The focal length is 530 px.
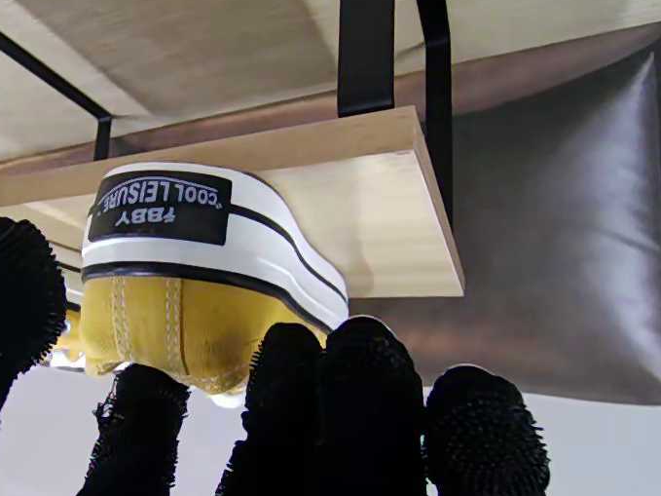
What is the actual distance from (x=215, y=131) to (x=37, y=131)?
18.0 centimetres

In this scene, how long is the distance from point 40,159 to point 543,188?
1.464 ft

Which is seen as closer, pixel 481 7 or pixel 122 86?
pixel 481 7

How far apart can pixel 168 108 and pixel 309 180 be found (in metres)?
0.317

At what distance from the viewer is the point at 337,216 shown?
187 millimetres

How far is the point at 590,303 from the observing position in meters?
0.330

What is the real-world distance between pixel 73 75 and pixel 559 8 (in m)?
0.319

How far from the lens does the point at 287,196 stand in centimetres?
16.6

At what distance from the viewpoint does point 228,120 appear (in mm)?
439

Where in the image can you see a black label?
(160, 207)

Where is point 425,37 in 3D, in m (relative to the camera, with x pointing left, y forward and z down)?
(-0.054, 0.353, -0.126)

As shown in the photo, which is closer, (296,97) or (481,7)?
(481,7)

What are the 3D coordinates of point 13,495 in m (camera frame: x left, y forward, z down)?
(0.264, 0.390, 0.208)

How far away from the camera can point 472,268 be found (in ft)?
1.153

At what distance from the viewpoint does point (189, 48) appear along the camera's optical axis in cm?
35.8

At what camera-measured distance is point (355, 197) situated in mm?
171

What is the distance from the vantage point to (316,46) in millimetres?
361

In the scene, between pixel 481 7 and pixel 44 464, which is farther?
pixel 44 464
